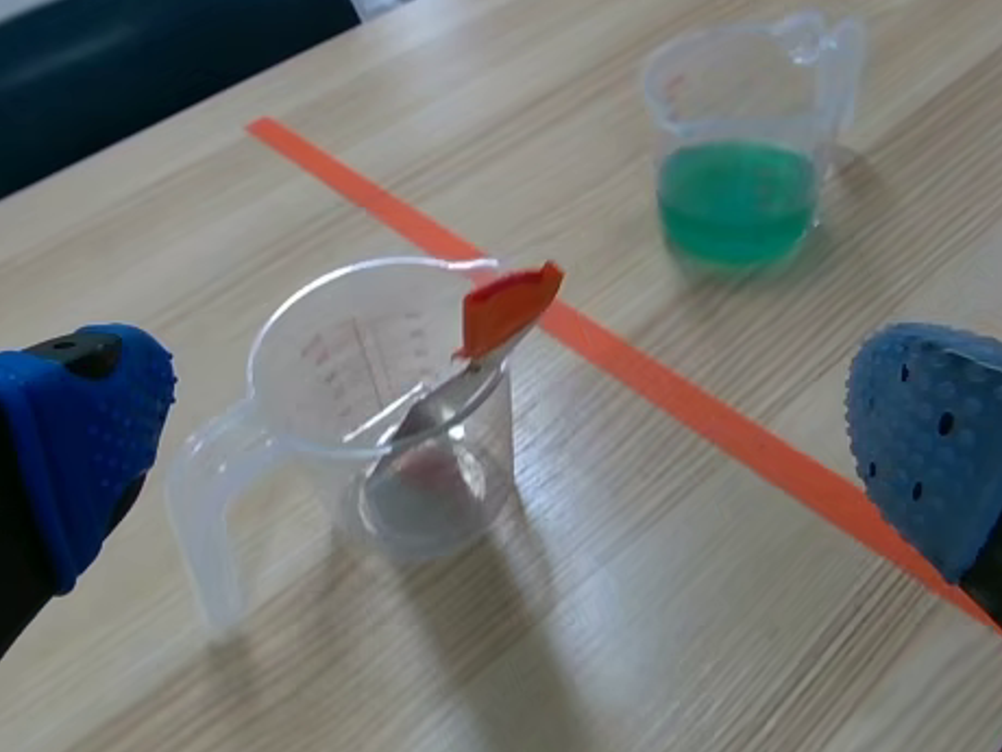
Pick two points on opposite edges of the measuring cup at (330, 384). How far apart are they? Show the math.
Physical size ~ 10.7 cm
Edge pixels: (298, 290), (391, 556)
Size in pixels = sqrt((391 - 298)**2 + (556 - 290)**2) = 282 px
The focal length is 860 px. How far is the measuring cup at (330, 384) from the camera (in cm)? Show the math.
Distance = focal length * physical size / size in pixels = 860 * 10.7 / 282 = 32.6 cm
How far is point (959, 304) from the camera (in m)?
0.378
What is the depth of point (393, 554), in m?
0.331
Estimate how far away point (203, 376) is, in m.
0.425
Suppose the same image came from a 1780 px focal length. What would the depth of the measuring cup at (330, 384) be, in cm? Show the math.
Distance = focal length * physical size / size in pixels = 1780 * 10.7 / 282 = 67.5 cm
